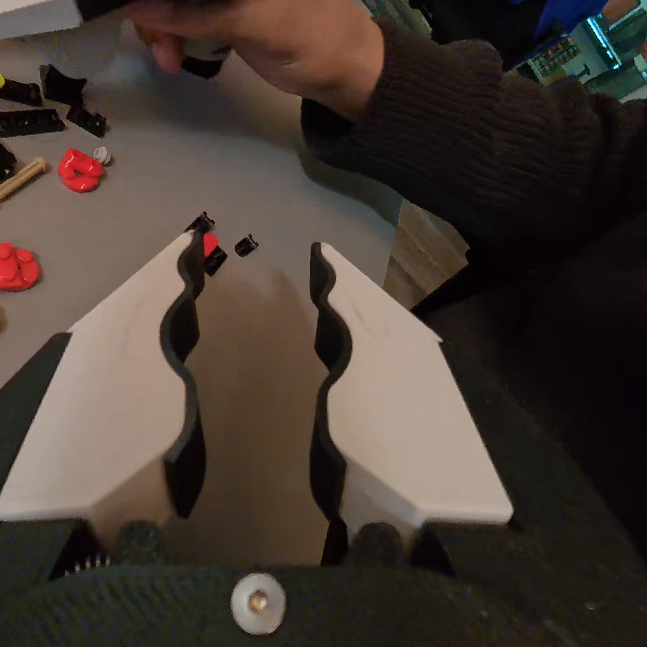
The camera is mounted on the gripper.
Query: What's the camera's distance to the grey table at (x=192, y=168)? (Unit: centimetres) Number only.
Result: 23.1
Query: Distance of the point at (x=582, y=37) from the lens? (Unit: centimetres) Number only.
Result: 488.7
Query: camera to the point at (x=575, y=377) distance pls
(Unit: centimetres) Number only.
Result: 24.5
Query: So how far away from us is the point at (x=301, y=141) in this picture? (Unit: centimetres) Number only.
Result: 32.0
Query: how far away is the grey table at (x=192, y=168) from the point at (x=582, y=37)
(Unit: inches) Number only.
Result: 239.3
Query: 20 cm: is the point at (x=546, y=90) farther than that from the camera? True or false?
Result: true
